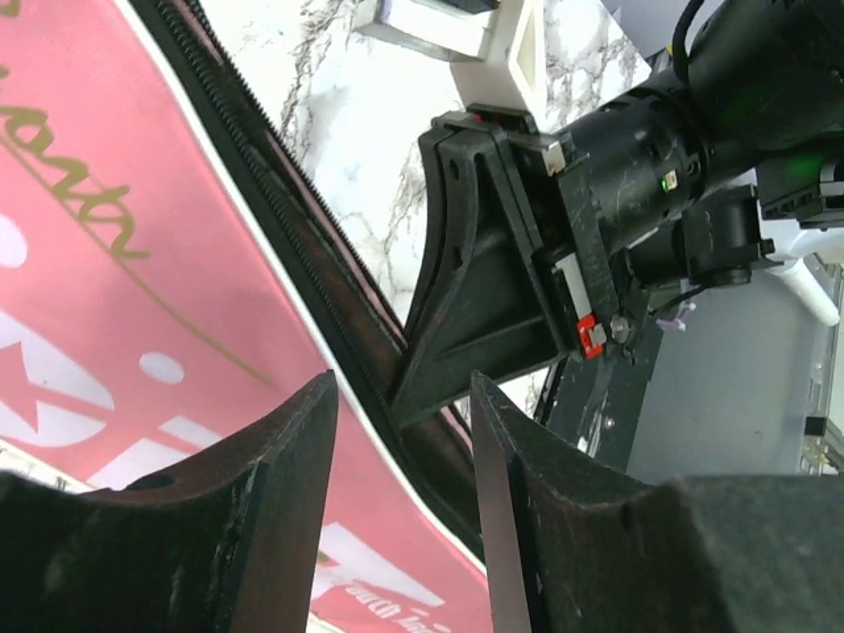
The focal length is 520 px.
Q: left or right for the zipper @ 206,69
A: Left
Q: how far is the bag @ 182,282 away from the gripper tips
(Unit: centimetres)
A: 8.1cm
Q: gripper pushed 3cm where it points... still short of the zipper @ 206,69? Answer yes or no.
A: Yes
